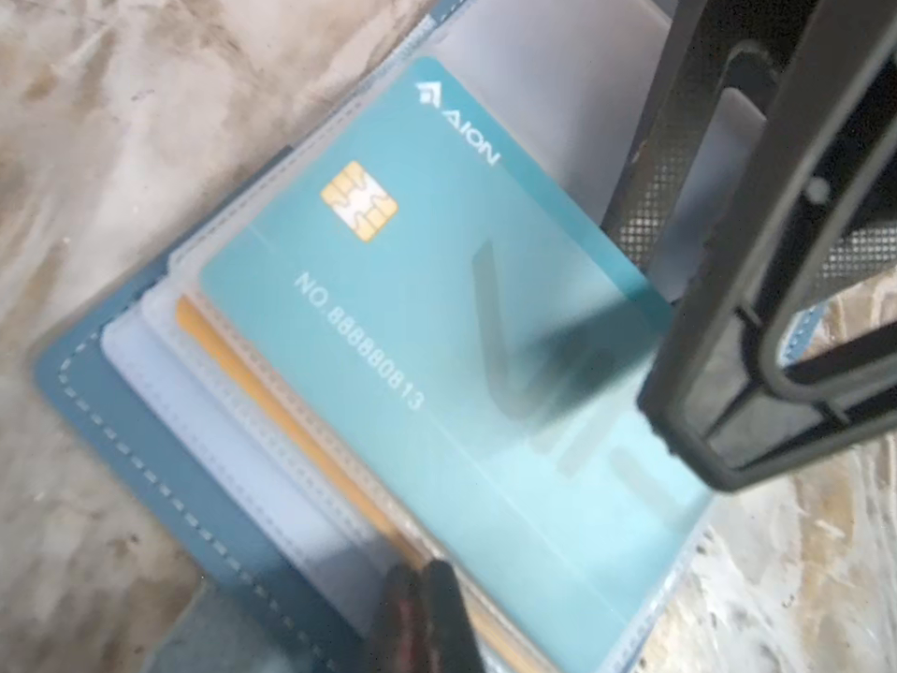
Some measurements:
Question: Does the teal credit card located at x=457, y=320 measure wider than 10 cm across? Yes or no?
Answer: No.

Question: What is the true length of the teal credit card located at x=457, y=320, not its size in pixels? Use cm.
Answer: I'd guess 8.6 cm.

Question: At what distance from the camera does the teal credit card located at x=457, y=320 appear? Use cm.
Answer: Approximately 10.4 cm.

